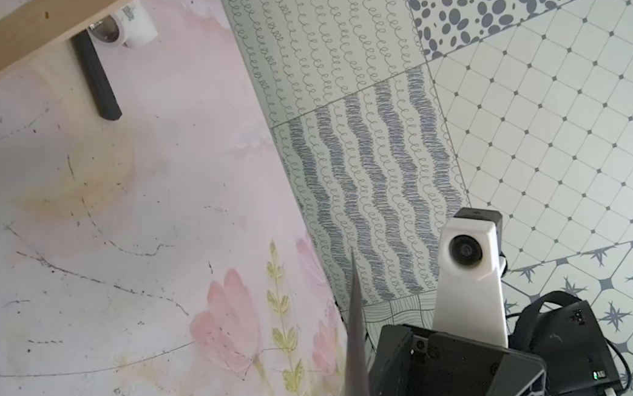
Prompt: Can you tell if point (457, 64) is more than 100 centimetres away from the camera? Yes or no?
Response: no

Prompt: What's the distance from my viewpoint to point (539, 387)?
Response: 21.8 centimetres

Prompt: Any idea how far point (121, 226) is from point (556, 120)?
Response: 58.2 centimetres

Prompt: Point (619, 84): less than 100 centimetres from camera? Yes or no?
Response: yes

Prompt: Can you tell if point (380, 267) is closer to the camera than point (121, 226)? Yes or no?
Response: no

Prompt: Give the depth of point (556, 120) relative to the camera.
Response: 58.0 centimetres

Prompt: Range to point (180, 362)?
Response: 38.3 centimetres

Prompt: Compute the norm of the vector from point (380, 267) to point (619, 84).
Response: 46.7 centimetres

